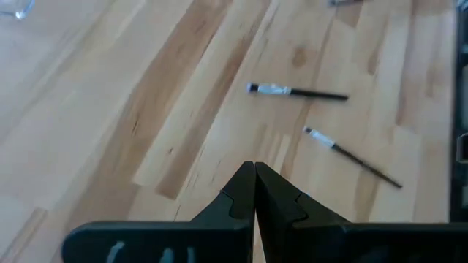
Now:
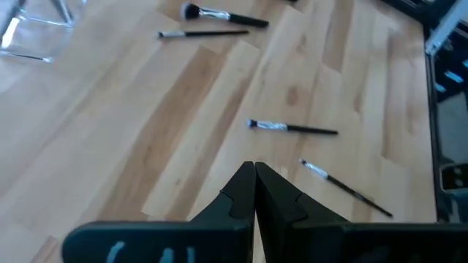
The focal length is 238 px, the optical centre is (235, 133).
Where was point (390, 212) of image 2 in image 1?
[400, 183]
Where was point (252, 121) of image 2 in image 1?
[252, 85]
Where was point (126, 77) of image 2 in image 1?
[111, 34]
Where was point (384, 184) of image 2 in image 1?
[395, 153]
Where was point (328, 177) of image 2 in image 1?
[334, 146]
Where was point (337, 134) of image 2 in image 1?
[347, 98]
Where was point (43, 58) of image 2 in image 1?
[14, 12]
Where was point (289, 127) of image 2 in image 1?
[293, 91]
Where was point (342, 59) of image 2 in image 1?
[358, 13]
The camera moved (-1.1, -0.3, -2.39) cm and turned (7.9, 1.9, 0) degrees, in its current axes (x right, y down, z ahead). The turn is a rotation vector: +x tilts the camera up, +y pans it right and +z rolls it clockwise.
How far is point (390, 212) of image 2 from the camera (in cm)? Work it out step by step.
In image 1: (400, 183)
Lens distortion: small
With the camera's turn undone = (400, 183) rotated by (-7.9, -1.9, 0) degrees = (395, 217)
Shift in x = 395 - 390 = 5 px, too small to triangulate
Estimated depth: about 31.9 cm
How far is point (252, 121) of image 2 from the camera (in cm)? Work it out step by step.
In image 1: (252, 85)
Lens distortion: small
With the camera's turn undone = (252, 85) rotated by (-7.9, -1.9, 0) degrees = (244, 118)
Shift in x = 244 - 252 = -8 px, too small to triangulate
Estimated depth: about 31.2 cm
